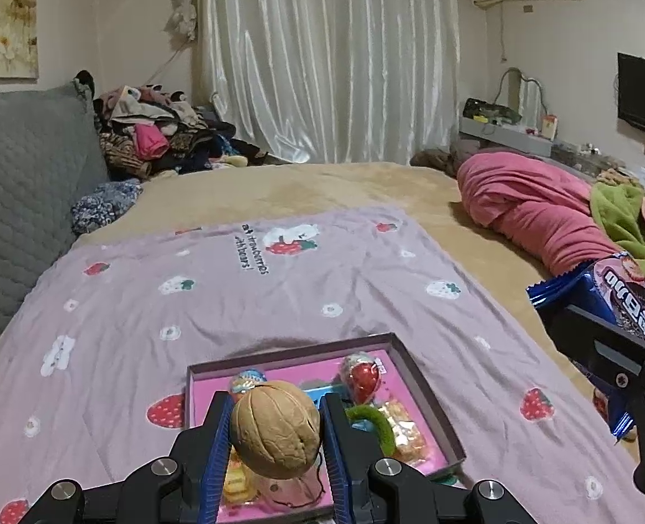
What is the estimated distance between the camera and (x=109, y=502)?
54mm

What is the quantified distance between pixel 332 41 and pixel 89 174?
2.053 meters

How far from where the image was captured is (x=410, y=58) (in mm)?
2528

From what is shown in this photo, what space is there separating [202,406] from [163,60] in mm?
2588

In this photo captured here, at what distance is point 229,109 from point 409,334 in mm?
2276

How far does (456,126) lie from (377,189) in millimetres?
2252

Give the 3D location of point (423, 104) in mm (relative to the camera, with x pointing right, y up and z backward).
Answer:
(926, 1429, -2772)

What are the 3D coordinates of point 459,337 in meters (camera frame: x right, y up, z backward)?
(0.233, -0.119, -0.535)

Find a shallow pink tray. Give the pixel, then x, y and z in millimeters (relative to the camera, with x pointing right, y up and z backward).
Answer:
(430, 398), at (146, -173, -408)

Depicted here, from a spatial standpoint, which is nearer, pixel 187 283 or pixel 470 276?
pixel 187 283

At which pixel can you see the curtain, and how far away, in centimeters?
[330, 44], 230.0 centimeters

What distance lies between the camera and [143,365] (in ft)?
1.470

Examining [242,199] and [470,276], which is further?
[242,199]

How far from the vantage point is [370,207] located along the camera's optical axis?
1.052 metres

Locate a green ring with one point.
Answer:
(375, 422)

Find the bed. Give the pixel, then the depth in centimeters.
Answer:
(341,186), 128.4 centimeters

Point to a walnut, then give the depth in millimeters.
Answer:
(275, 430), 93 millimeters

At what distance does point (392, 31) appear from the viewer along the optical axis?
2365mm

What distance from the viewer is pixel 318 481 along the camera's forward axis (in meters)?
0.302

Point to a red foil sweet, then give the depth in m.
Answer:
(362, 381), 0.405 m

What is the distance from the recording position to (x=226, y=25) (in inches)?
78.01

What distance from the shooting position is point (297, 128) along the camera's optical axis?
8.008 feet

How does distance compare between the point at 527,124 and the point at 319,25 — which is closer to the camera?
the point at 319,25
